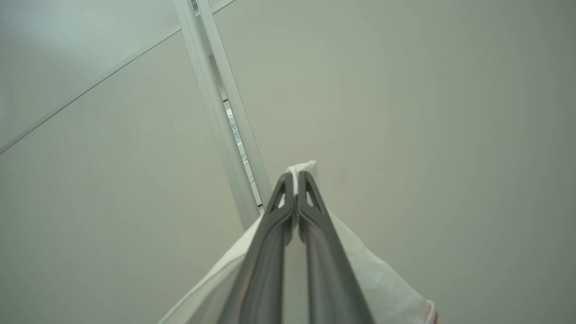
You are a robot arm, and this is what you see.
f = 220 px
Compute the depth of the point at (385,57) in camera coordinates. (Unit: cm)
I'd say 36.4 cm.
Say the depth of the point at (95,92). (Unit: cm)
Close to 47.1 cm.
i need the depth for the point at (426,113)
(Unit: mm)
Roughly 353 mm.
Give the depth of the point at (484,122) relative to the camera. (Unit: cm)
I'd estimate 33.7 cm.
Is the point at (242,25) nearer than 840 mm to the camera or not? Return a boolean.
True
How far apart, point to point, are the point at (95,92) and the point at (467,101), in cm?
Somewhere around 72.0 cm.
